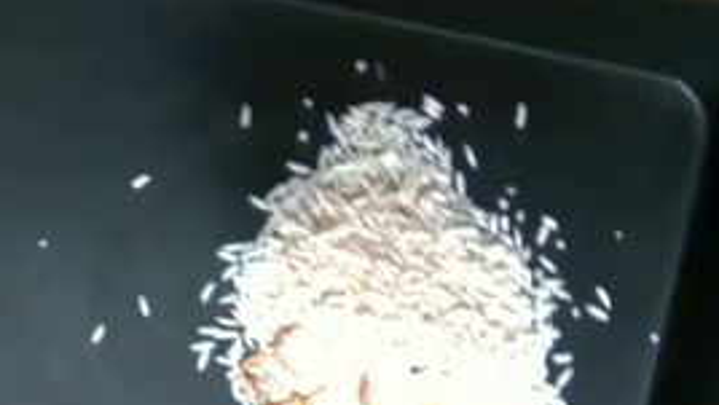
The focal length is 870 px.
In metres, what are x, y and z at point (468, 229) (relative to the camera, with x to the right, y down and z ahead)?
(0.030, 0.008, 0.254)

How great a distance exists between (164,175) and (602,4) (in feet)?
0.408

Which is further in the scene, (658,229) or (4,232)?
(658,229)

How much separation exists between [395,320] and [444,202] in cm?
3.6

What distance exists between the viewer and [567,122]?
0.260 metres

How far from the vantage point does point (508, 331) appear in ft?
0.834

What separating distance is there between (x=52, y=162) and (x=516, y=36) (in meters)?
0.135

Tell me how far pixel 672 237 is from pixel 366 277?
0.090 meters

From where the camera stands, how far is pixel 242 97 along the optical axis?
0.249 m

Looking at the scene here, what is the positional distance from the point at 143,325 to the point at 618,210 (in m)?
0.140

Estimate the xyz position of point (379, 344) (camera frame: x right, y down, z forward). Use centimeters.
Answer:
(0.5, 4.1, 24.7)

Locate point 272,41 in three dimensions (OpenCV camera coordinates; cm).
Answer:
(-2.5, -4.5, 25.0)

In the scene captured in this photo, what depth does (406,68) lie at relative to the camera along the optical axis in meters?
0.255

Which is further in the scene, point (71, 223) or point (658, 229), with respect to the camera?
point (658, 229)

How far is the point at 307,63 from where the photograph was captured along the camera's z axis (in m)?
0.251

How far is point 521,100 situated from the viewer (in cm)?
25.8

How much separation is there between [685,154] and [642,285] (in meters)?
0.040

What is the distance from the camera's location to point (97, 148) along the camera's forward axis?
0.798 feet

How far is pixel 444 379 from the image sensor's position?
0.251 m

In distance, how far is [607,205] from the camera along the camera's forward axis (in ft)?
0.854
